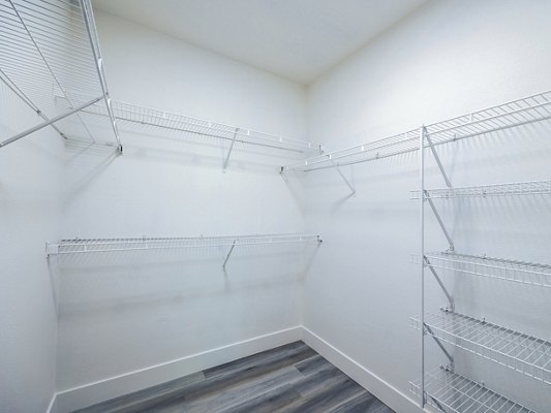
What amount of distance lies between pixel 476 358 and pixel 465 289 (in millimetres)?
351

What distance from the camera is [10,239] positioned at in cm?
101

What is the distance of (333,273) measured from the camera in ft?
7.05

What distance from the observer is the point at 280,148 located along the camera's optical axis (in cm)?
236

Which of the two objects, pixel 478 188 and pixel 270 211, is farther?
pixel 270 211

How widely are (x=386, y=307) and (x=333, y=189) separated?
3.44ft

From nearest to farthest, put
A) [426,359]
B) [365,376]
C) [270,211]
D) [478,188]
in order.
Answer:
[478,188] < [426,359] < [365,376] < [270,211]

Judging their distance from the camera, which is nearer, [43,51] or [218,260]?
[43,51]

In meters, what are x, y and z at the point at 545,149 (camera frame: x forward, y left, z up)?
(1.01, -1.21, 0.26)

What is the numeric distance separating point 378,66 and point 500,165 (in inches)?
44.8

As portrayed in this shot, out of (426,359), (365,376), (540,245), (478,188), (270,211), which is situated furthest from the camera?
(270,211)

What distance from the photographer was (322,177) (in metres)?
2.32

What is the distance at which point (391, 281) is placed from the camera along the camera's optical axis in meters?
1.65

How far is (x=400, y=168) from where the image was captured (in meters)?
1.61

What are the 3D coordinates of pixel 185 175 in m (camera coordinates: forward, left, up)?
(1.95, 0.72, 0.25)

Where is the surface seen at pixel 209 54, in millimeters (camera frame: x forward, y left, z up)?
(2066, 563, 1311)

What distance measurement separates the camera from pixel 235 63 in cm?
218

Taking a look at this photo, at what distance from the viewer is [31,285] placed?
1182 millimetres

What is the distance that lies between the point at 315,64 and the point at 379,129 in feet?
3.11

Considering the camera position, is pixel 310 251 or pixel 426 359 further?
pixel 310 251

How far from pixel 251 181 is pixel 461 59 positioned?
1690mm

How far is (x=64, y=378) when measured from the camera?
1.57 m

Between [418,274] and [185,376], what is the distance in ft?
6.25
